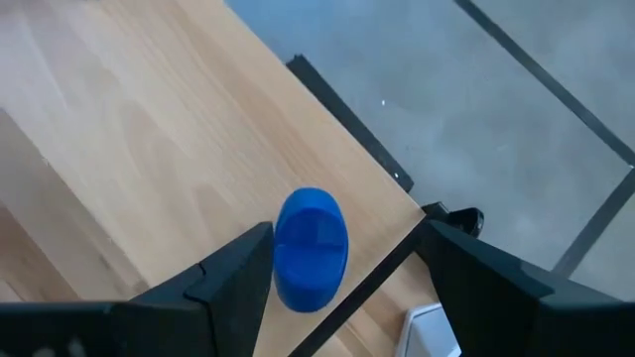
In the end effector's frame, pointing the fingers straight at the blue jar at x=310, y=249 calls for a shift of 0.018 m left and 0.036 m down.
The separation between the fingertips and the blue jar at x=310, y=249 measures 0.061 m.
